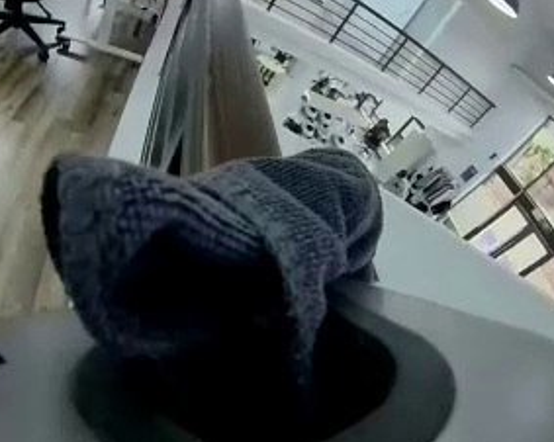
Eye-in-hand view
the spot at pixel (x=32, y=30)-the cloth near (x=212, y=247) closer to camera: the cloth near (x=212, y=247)
the spot at pixel (x=149, y=98)/the spot at pixel (x=374, y=88) closer to camera: the spot at pixel (x=149, y=98)
depth order the spot at pixel (x=490, y=302) vs the spot at pixel (x=466, y=153) - farther: the spot at pixel (x=466, y=153)
viewer distance to the spot at pixel (x=511, y=229): 6.4 m
Distance (the spot at pixel (x=32, y=30), the cloth near (x=212, y=247)): 2.2 m
the spot at pixel (x=183, y=235) ↔ the spot at pixel (x=374, y=88) distance: 6.3 m
straight-line distance the spot at pixel (x=149, y=98) to the spot at pixel (x=490, y=302): 2.1 m
